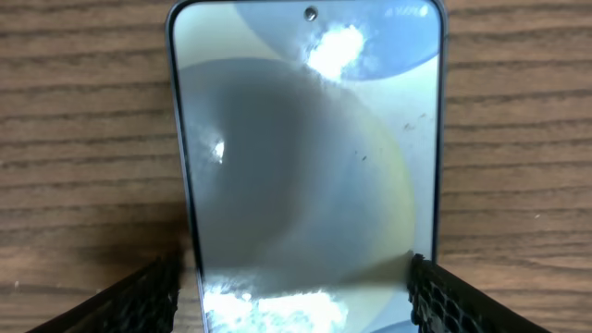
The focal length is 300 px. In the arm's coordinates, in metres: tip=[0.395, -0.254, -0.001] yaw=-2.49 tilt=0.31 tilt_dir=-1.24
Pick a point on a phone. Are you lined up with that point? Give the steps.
Phone: at (309, 77)
Where the gripper would land: (293, 273)
Offset right in the picture: about 0.004 m
Offset up in the picture: about 0.060 m
Picture right, in the arm's axes = (cos(yaw), sin(yaw)) = (cos(-2.49), sin(-2.49)) = (-0.795, -0.606)
Picture up, in the arm's axes = (-sin(yaw), cos(yaw)) = (0.606, -0.795)
Move = offset right * picture right + offset up * picture up = 0.004 * (-0.795, -0.606) + 0.060 * (0.606, -0.795) = (0.033, -0.050) m
Target = tip + move = (0.395, -0.254) + (0.033, -0.050) = (0.428, -0.304) m
Length of the move = sqrt(0.033^2 + (-0.050)^2) = 0.060 m
Lined up (within 0.02 m)? 0.060 >= 0.02, so no
